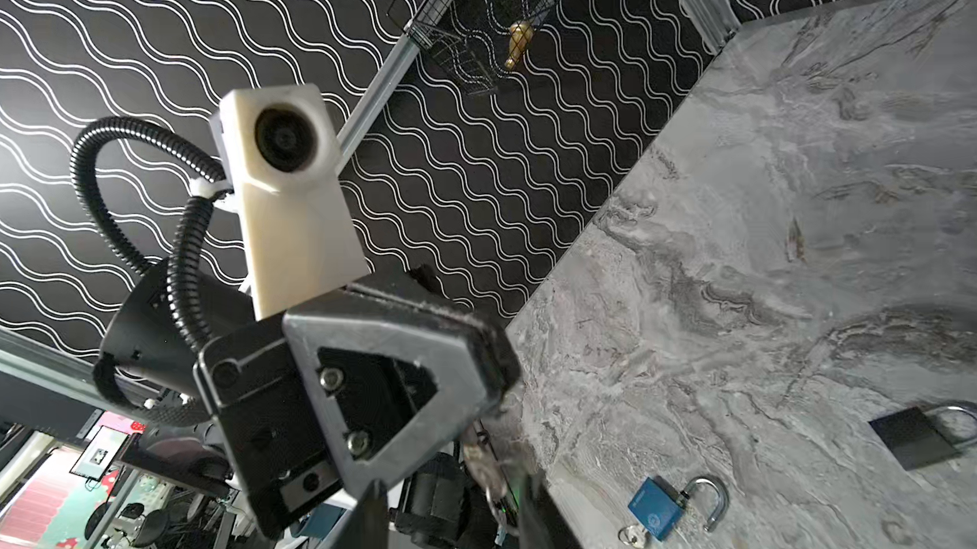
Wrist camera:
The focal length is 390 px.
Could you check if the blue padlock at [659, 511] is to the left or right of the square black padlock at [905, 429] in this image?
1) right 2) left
2
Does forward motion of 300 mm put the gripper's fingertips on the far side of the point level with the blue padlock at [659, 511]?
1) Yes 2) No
1
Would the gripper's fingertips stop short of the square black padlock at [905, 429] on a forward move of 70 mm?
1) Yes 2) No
1
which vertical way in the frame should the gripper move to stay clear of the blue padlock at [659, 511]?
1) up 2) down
1
